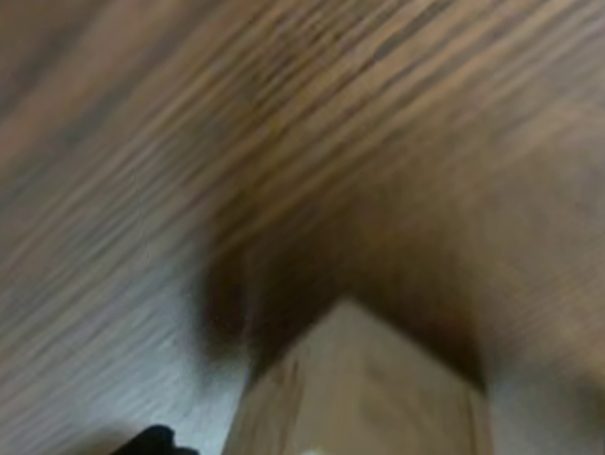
Seen from the camera, pixel (x=449, y=284) lies at a depth of 9 cm.
The segment joining pixel (x=572, y=261) and pixel (x=449, y=284) has a length of 2 cm.
From where the picture was taken, pixel (x=176, y=121) is about 8 cm away.
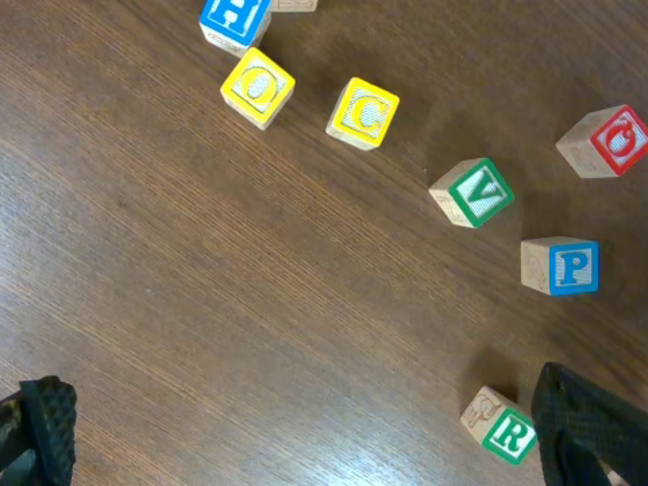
Seen from the camera, pixel (x=521, y=70) lies at a depth of 29 cm.
The segment joining pixel (x=115, y=257) and pixel (x=415, y=425) has a length of 23 cm.
From where the picture was taken, pixel (x=443, y=255) is about 29 cm away.
